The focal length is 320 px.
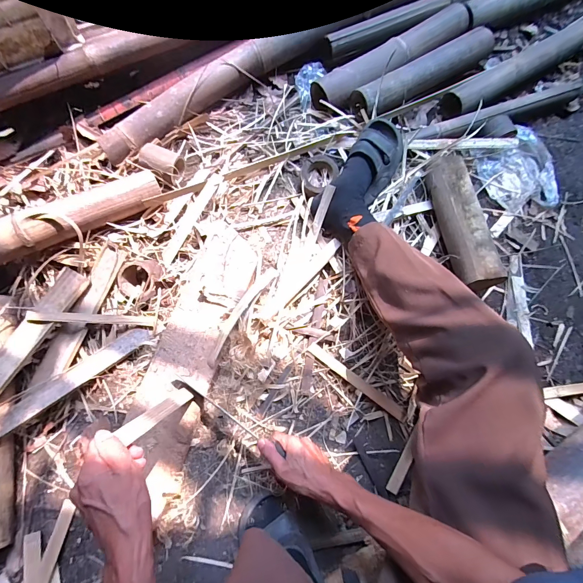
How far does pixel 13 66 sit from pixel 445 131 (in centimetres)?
94.5

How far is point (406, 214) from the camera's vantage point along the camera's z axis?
2.287 feet

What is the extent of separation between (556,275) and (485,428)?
1.704ft

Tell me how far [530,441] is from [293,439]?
319 millimetres

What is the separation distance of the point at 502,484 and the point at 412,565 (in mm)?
132

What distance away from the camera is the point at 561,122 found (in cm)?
80.7

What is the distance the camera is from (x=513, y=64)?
75.8 centimetres

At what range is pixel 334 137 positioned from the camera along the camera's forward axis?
75.4 centimetres

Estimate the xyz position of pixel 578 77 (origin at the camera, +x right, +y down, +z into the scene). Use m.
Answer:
(0.746, -0.557, 0.837)

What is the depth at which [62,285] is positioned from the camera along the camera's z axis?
631mm

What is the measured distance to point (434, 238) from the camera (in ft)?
2.293

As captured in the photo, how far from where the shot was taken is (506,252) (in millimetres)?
727

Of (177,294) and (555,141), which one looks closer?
(177,294)

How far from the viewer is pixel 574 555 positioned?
0.461m

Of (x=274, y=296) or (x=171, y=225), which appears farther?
(x=171, y=225)

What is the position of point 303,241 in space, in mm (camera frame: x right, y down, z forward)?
(26, -105, 679)

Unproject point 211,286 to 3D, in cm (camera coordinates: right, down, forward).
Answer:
(-15.7, -0.9, 62.7)

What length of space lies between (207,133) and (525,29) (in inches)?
35.13

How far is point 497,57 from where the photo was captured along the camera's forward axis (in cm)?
85.2

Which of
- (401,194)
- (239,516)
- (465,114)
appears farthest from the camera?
(465,114)

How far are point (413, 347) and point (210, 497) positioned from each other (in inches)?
17.32

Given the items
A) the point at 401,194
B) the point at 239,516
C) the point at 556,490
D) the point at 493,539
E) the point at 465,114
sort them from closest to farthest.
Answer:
the point at 493,539, the point at 556,490, the point at 239,516, the point at 401,194, the point at 465,114

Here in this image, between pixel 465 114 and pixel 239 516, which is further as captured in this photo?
pixel 465 114
